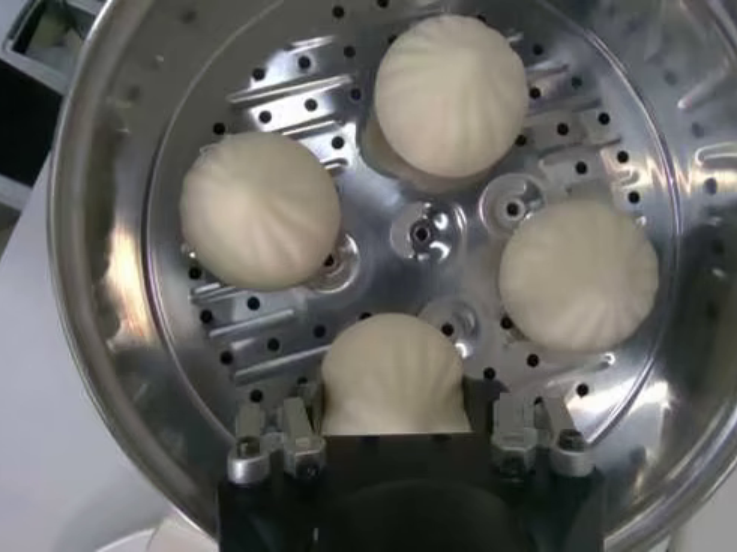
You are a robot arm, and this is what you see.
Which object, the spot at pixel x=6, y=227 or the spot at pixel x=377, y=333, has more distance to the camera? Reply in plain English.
the spot at pixel x=6, y=227
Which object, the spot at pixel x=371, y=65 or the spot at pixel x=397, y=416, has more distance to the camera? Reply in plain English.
the spot at pixel x=371, y=65
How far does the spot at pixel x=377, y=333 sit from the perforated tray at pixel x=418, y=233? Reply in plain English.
It's about 6 cm.
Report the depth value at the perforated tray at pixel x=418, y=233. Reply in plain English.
Approximately 26 cm.
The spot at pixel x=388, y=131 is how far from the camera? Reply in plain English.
That's 24 cm.
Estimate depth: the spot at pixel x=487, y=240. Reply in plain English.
25 cm, roughly.
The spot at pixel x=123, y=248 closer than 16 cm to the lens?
no
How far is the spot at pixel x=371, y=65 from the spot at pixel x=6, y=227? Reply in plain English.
About 105 cm apart.
